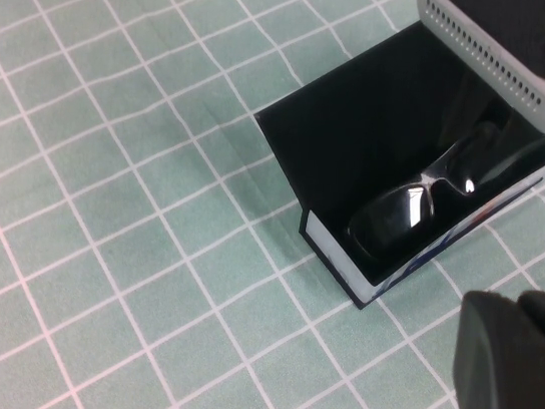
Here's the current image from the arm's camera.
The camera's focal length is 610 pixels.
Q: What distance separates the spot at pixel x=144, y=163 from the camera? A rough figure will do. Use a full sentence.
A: Relative to the camera, the spot at pixel x=144, y=163 sits at a depth of 427 mm.
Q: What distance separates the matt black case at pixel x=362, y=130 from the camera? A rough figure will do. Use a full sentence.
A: Relative to the camera, the matt black case at pixel x=362, y=130 sits at a depth of 387 mm.
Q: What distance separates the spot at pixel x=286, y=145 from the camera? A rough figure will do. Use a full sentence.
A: Relative to the camera, the spot at pixel x=286, y=145 sits at a depth of 370 mm.
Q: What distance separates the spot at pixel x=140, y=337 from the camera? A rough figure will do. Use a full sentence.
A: Relative to the camera, the spot at pixel x=140, y=337 sits at a depth of 374 mm.
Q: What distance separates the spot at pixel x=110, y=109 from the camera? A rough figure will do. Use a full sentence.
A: Relative to the camera, the spot at pixel x=110, y=109 sits at a depth of 446 mm.
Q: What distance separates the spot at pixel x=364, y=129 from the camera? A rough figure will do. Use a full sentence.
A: Relative to the camera, the spot at pixel x=364, y=129 sits at a depth of 387 mm.
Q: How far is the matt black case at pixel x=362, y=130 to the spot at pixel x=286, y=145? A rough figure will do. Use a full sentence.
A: Going straight from the matt black case at pixel x=362, y=130 to the spot at pixel x=286, y=145 covers 53 mm.
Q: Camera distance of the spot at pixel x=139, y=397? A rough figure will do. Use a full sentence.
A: The depth at the spot at pixel x=139, y=397 is 358 mm.
